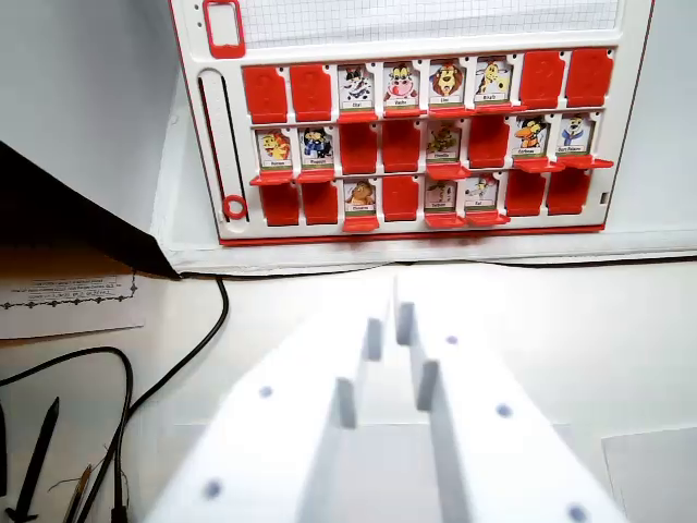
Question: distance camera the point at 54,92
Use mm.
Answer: Around 226 millimeters.

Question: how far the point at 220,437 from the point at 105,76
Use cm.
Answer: roughly 31.3 centimeters

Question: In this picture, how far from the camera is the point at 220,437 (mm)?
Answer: 55 millimeters, roughly.

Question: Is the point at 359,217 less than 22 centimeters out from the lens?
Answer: no

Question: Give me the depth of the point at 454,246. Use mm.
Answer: The point at 454,246 sits about 317 millimeters away.

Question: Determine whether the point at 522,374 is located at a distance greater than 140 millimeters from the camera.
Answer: yes

